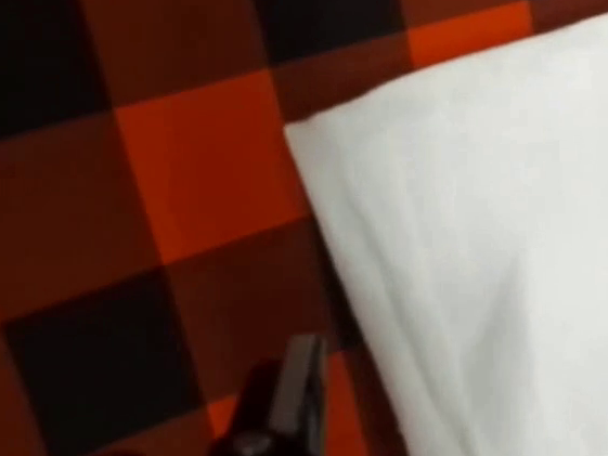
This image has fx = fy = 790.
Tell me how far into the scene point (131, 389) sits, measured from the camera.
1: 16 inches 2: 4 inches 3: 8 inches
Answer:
3
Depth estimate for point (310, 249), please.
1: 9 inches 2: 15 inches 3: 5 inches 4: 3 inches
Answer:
1
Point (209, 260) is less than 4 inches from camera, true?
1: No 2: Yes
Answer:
1
